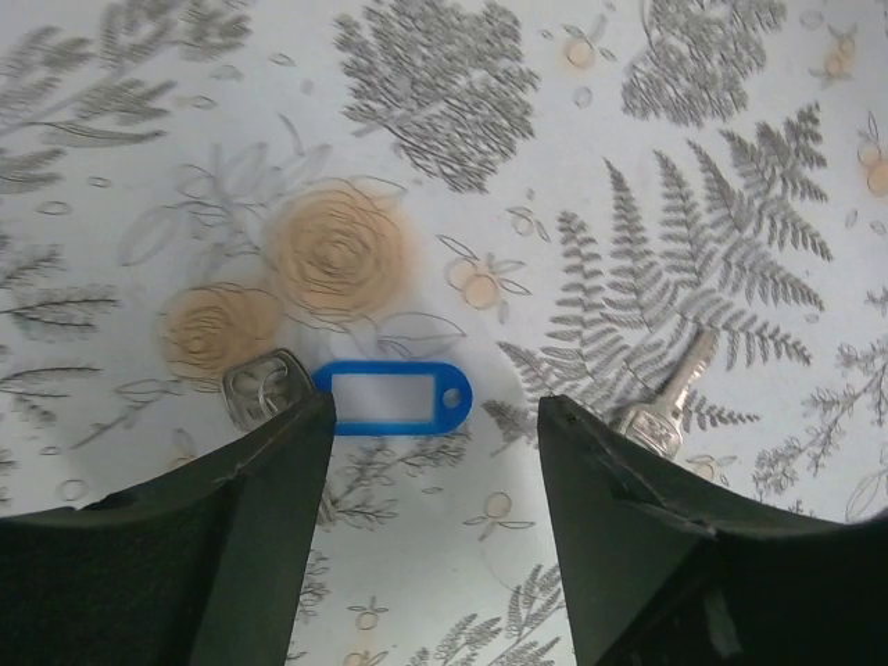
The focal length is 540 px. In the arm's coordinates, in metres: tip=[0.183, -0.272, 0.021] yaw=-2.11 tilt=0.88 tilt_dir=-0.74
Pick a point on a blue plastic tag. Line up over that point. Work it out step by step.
Blue plastic tag: pixel (390, 385)
Where the gripper would land: (425, 402)
Error right in the picture ≈ -0.010 m
Error up in the picture ≈ 0.006 m
Picture right, in the arm's axes = (cos(yaw), sin(yaw)) = (cos(-2.11), sin(-2.11)) = (-0.513, -0.858)
Picture up, in the arm's axes = (-sin(yaw), cos(yaw)) = (0.858, -0.513)
Move = error right × picture right + error up × picture up = -0.010 × (-0.513, -0.858) + 0.006 × (0.858, -0.513) = (0.010, 0.006) m
Target = tip + move = (0.183, -0.272) + (0.010, 0.006) = (0.193, -0.266) m
Distance to move = √(0.010² + 0.006²) = 0.012 m
Lined up to begin with (within 0.02 m)? 0.012 < 0.02, so yes
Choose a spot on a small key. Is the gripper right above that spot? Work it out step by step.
Small key: pixel (652, 423)
Where the gripper would land: (425, 402)
Error right in the picture ≈ 0.076 m
Error up in the picture ≈ -0.009 m
Picture right, in the arm's axes = (cos(yaw), sin(yaw)) = (cos(-2.11), sin(-2.11)) = (-0.513, -0.858)
Picture up, in the arm's axes = (-sin(yaw), cos(yaw)) = (0.858, -0.513)
Move = error right × picture right + error up × picture up = 0.076 × (-0.513, -0.858) + (-0.009) × (0.858, -0.513) = (-0.047, -0.061) m
Target = tip + move = (0.183, -0.272) + (-0.047, -0.061) = (0.136, -0.333) m
Distance to move = √((-0.047)² + (-0.061)²) = 0.077 m
Lined up (within 0.02 m)? 0.077 ≥ 0.02, so no
